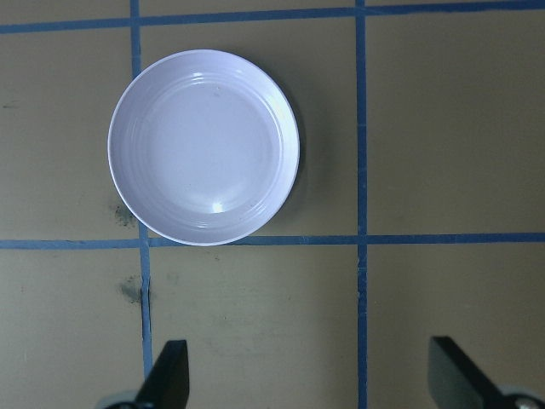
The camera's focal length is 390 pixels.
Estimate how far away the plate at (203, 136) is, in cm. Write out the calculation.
True span ≈ 19.7 cm
Edges: (203, 49), (203, 244)
Span in pixels = 244 - 49 = 195 px
Depth = focal length * true span / span in pixels = 390 * 19.7 / 195 = 39.4 cm
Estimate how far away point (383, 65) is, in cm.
40.9
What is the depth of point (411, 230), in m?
0.417
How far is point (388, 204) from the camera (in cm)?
41.7
